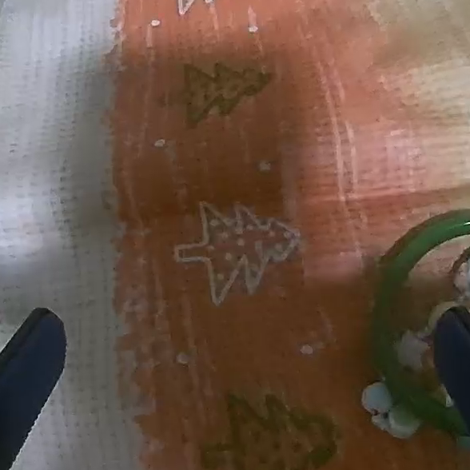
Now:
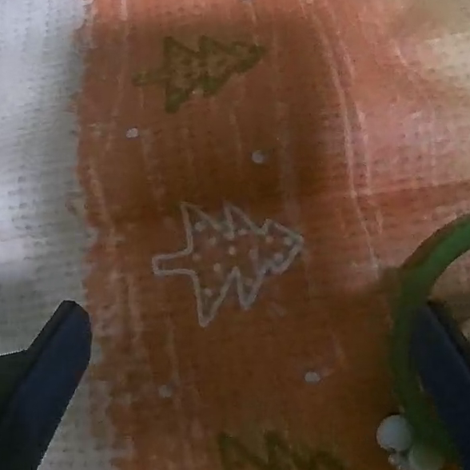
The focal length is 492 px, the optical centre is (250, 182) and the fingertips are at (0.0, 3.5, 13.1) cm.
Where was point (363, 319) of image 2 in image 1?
[349, 300]
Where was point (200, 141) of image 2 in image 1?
[215, 152]
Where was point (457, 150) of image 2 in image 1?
[431, 163]
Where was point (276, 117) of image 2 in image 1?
[279, 133]
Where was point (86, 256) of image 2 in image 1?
[117, 245]
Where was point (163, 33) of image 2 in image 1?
[183, 59]
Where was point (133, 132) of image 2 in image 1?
[160, 142]
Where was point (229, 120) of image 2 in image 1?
[240, 135]
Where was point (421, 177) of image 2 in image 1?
[400, 185]
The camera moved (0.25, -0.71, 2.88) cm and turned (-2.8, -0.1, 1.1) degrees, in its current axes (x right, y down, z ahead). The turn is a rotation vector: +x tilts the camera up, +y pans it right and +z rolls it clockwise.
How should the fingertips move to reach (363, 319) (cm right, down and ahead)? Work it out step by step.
Match in image 1: (349, 300)
Lens distortion: small
With the camera's turn undone = (349, 300) rotated by (2.8, 0.1, -1.1) degrees = (351, 273)
Parallax in y = 273 − 319 = -46 px
Pixels from centre = 273 − 182 = 91 px
Depth = (focal length × move down − pixels from centre × move ahead) / parallax = (492 × (-0.71) − 91 × 2.88) / (-46) = (-349.32 − 262.08) / (-46) = -611.4 / (-46) = 13.3 cm
Right of the camera ≈ 3.2 cm
Down from the camera ≈ 3.9 cm
From the fingertips = (right, down, depth) − fingertips = (3.2, 3.9, 13.3) − (0.0, 3.5, 13.1) = (3.2, 0.4, 0.2) cm
Would the fingertips close on that exact spot? maybe
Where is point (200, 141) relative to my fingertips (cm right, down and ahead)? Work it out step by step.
Match in image 1: (215, 152)
Lens distortion: small
With the camera's turn undone = (215, 152) rotated by (2.8, 0.1, -1.1) degrees = (215, 128)
Parallax in x = 215 − 200 = 15 px
Pixels from centre = 215 − 250 = -35 px
Depth = (focal length × move right − pixels from centre × move ahead) / parallax = (492 × 0.25 − (-35) × 2.88) / 15 = (123 − (-100.8)) / 15 = 223.8 / 15 = 14.9 cm
Right of the camera = (x − centre x) × depth / focal length = (200 − 250) × 14.9 / 492 = -1.5 cm
Down from the camera = (y − centre y) × depth / focal length = (141 − 182) × 14.9 / 492 = -1.2 cm
From the fingertips = (right, down, depth) − fingertips = (-1.5, -1.2, 14.9) − (0.0, 3.5, 13.1) = (-1.5, -4.7, 1.8) cm
Would the fingertips close on that exact spot? no
